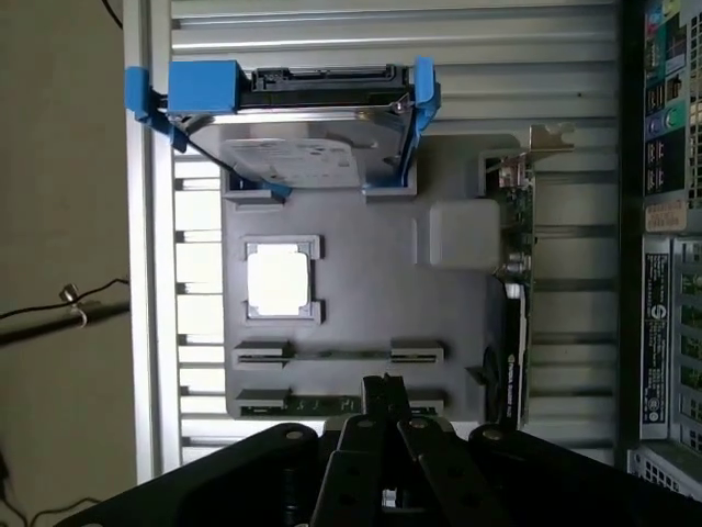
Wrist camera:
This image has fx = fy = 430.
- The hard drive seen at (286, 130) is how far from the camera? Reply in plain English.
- The depth of the hard drive seen at (286, 130) is 18.2 centimeters.
